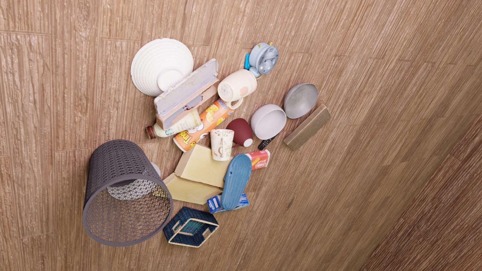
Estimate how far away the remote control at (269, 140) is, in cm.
135.6
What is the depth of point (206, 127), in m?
1.076
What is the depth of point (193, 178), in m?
1.208
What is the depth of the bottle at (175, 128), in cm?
104.5
